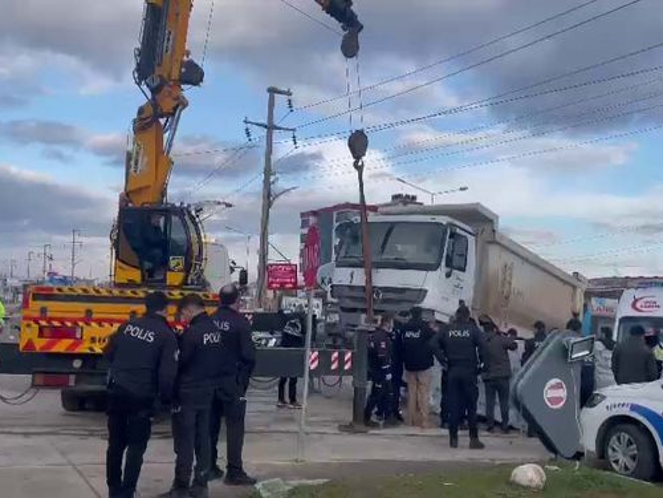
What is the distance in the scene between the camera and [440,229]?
18.6 metres

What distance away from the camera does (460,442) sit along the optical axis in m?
13.3

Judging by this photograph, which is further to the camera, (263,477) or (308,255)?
(308,255)

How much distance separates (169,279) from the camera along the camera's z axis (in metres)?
15.6

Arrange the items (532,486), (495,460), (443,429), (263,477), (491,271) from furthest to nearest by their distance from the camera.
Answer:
(491,271) > (443,429) > (495,460) > (263,477) > (532,486)

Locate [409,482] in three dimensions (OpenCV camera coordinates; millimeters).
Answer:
(703, 2115, 8776)

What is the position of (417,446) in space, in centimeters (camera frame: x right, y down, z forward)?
(112, 260, 1273)

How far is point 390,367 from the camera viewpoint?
14515 mm

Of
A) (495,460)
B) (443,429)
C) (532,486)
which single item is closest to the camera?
(532,486)

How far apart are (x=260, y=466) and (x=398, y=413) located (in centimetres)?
461

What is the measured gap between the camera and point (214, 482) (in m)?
9.74

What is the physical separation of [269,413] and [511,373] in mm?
4034

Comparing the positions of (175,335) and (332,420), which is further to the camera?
(332,420)

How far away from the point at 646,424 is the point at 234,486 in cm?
444

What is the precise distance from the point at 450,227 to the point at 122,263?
6.44m

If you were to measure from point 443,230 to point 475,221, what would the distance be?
78.0 inches

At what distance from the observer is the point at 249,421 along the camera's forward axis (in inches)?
577

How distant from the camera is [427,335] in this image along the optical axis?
14.0 metres

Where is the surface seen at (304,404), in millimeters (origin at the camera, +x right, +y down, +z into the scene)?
(-312, 1781, 11142)

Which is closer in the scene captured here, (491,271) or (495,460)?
(495,460)

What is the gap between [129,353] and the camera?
8.20 metres

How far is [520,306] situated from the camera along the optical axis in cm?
2207

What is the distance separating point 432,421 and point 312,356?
3275 millimetres
